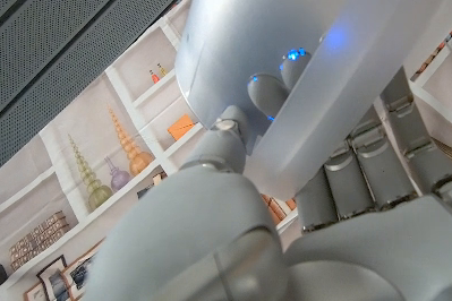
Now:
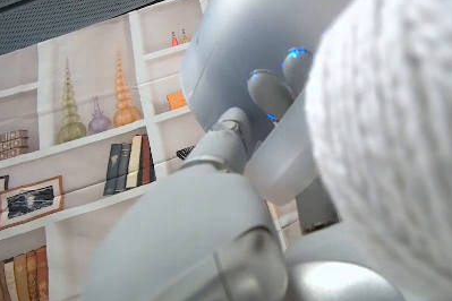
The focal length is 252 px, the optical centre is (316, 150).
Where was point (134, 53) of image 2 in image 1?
[124, 104]
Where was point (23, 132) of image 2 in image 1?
[59, 214]
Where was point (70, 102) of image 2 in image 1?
[87, 171]
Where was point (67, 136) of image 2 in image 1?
[97, 201]
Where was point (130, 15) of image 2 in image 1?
[107, 71]
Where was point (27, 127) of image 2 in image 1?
[61, 207]
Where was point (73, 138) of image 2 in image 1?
[102, 201]
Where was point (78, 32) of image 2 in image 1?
[69, 106]
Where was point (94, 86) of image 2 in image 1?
[102, 149]
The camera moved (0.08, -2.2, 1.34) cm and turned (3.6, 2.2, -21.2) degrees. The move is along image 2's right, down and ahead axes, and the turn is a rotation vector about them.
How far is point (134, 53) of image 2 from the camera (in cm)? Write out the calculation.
Same point in image 1: (124, 104)
Lens distortion: small, but non-square pixels can throw off triangulation
Estimated depth ≈ 60.4 cm
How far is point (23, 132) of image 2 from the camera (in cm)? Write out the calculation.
Same point in image 1: (59, 214)
Lens distortion: small, but non-square pixels can throw off triangulation
Estimated depth ≈ 53.4 cm
